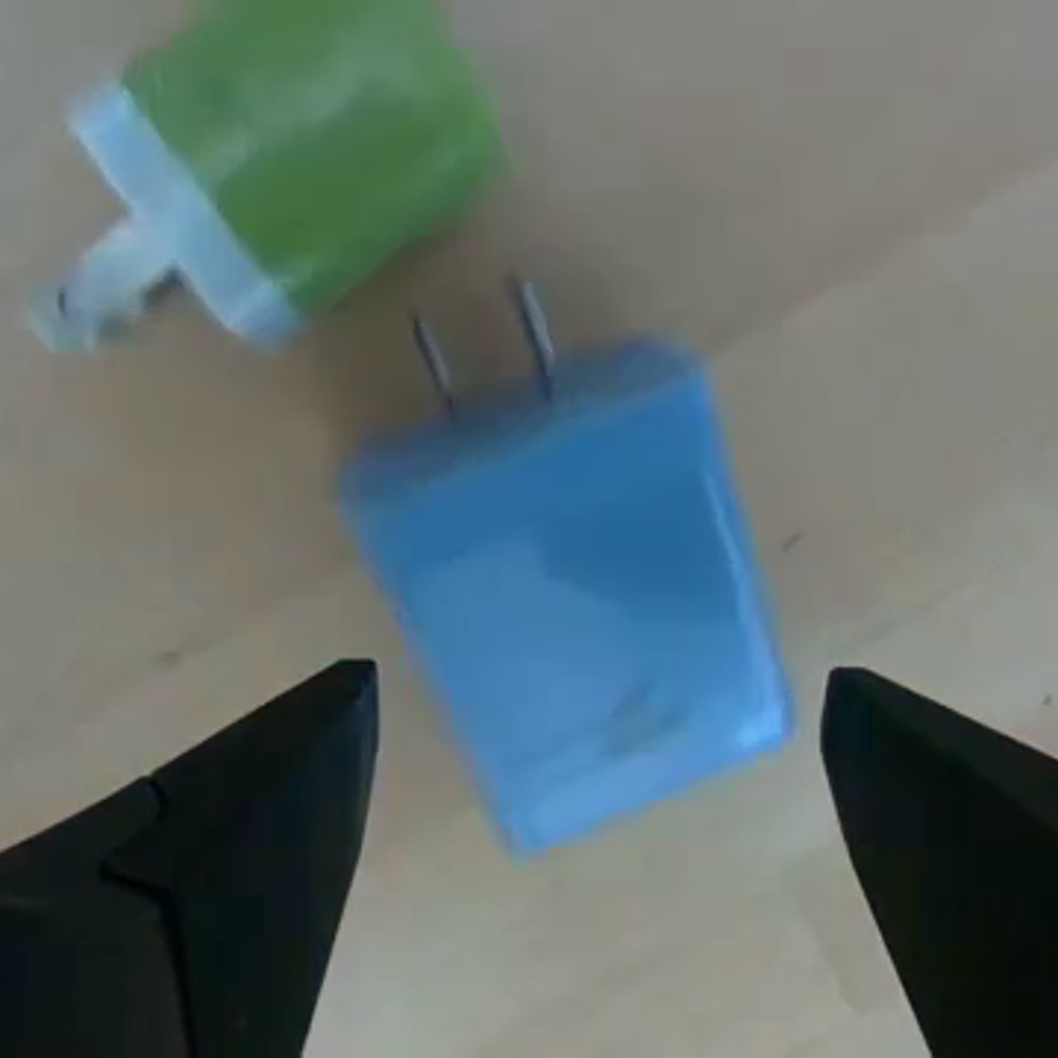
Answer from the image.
For my lab report, what is the width of the blue block? Answer: Roughly 4.2 centimeters.
